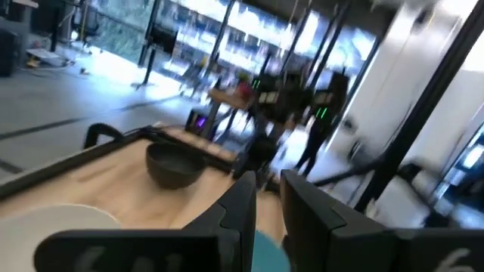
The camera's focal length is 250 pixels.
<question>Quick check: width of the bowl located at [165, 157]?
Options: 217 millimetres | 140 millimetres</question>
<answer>140 millimetres</answer>
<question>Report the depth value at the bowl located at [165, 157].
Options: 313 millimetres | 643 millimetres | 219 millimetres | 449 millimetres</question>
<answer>643 millimetres</answer>
